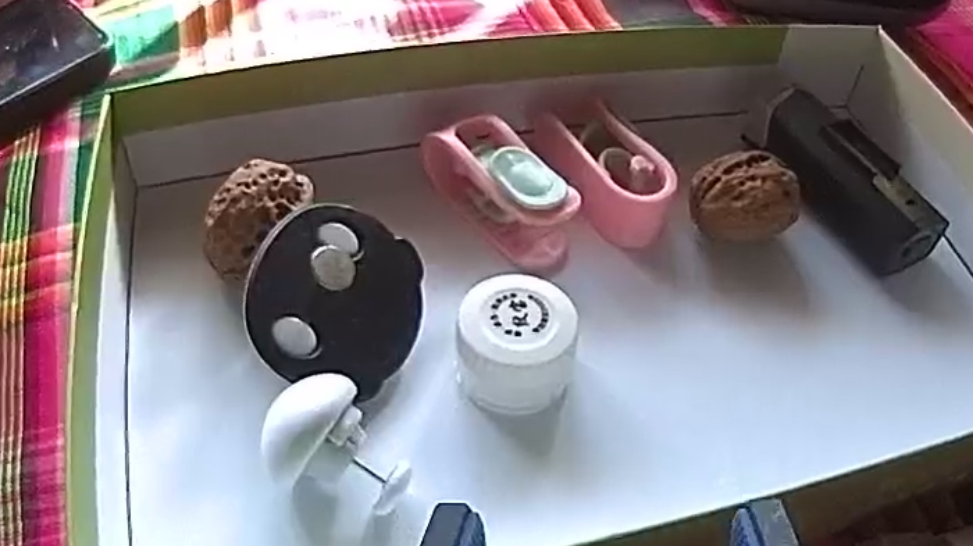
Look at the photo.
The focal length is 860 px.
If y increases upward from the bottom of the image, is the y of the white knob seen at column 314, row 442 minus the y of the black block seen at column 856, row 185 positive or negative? negative
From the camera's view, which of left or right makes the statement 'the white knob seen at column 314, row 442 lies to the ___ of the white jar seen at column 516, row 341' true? left
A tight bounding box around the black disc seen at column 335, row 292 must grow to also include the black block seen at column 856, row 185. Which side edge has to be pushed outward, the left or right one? right
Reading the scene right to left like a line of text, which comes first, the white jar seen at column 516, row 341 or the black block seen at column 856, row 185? the black block
